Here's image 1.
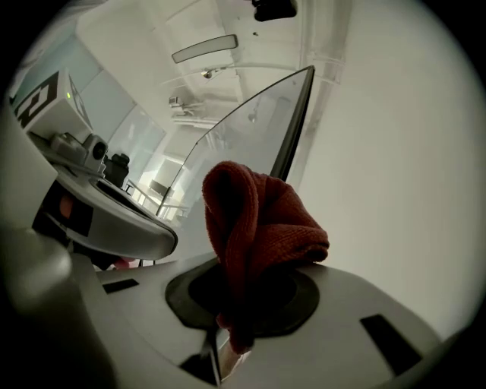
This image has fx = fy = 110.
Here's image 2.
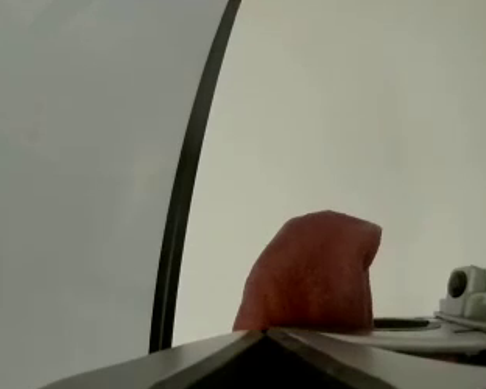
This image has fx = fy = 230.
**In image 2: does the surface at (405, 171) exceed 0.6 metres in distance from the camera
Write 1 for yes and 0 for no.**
0

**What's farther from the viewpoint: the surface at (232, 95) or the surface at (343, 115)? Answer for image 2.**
surface at (232, 95)

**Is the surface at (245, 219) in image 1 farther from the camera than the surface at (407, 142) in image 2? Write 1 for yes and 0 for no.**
0

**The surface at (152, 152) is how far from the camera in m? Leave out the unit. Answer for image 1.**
2.6

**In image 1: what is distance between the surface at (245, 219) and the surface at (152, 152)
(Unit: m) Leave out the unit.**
3.7

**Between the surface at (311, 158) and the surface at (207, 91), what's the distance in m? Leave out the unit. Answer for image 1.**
3.0

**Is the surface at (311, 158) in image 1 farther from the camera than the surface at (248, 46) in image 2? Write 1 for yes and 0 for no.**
1

